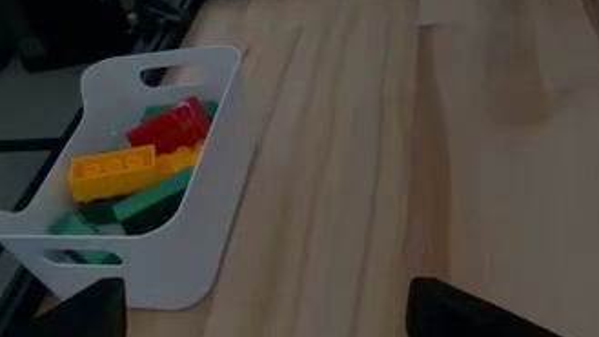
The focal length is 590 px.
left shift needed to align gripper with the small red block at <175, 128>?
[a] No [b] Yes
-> [b]
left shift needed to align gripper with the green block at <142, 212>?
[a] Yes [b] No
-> [a]
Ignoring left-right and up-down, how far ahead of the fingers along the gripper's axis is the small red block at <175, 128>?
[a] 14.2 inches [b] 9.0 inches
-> [a]
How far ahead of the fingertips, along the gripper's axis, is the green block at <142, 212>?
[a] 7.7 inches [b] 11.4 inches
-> [b]
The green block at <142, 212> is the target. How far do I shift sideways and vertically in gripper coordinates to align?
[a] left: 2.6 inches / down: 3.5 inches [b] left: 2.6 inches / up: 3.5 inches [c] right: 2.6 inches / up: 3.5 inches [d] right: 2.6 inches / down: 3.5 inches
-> [a]
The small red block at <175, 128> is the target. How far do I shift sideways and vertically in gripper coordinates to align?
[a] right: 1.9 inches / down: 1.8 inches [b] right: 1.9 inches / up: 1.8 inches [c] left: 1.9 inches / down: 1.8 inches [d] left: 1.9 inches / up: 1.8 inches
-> [c]
